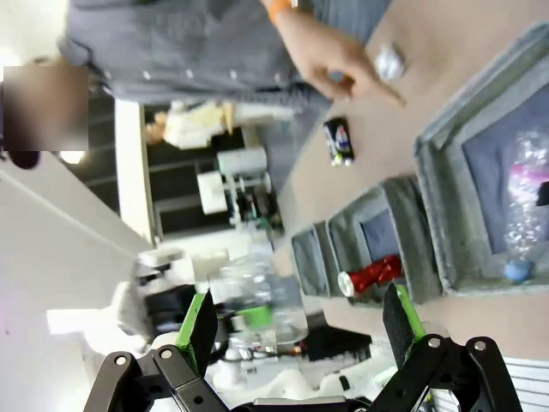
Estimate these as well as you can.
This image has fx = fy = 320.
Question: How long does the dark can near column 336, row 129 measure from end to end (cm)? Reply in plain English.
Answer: Tip to tip, the dark can near column 336, row 129 measures about 11.2 cm.

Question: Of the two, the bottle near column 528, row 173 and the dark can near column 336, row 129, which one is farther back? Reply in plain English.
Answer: Between the bottle near column 528, row 173 and the dark can near column 336, row 129, the greater distance from the camera belongs to the dark can.

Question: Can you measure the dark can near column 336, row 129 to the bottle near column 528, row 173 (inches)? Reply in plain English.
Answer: The dark can near column 336, row 129 and the bottle near column 528, row 173 are 20.3 in apart.

